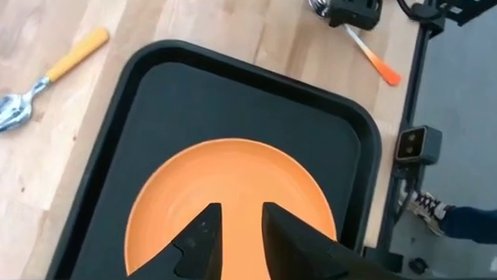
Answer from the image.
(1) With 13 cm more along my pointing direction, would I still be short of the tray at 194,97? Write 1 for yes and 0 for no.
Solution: 1
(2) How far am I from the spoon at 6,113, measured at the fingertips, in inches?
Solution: 14.5
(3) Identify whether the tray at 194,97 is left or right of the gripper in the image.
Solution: left
